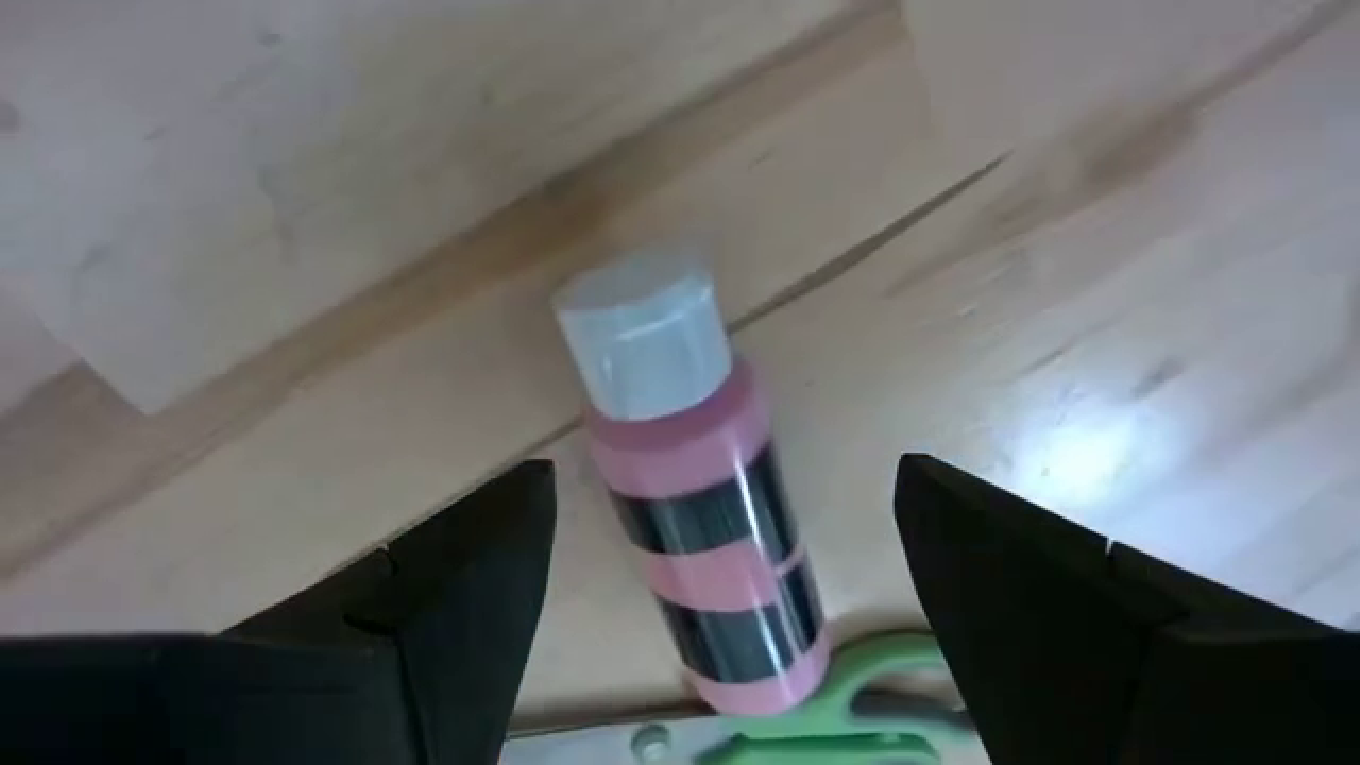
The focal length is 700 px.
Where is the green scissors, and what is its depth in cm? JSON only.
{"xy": [857, 725], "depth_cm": 19.5}
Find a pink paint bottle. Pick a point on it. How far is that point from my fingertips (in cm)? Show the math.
Where the fingertips would meet: pixel (743, 497), depth: about 10.9 cm
Pink paint bottle: pixel (676, 415), depth: about 11.8 cm
Forward = object depth - fingertip depth = 11.8 - 10.9 = 0.9 cm
Right of the fingertips: about -1.0 cm
Down from the fingertips: about -1.2 cm
Distance = sqrt(forward^2 + right^2 + down^2) = sqrt(0.9^2 + (-1.0)^2 + (-1.2)^2) = 1.8 cm
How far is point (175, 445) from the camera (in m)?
0.12
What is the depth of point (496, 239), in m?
0.13
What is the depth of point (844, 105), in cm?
13.5
